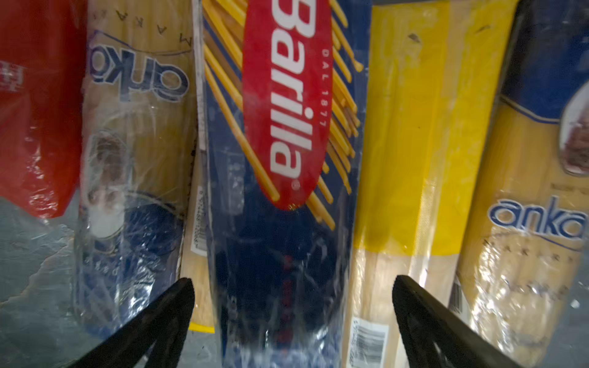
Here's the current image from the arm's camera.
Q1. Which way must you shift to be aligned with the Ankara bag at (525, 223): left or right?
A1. Right, I think.

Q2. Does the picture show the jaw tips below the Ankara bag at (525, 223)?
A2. Yes.

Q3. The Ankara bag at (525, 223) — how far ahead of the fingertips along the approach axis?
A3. Approximately 0.041 m.

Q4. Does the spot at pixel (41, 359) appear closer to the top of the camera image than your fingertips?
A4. No.

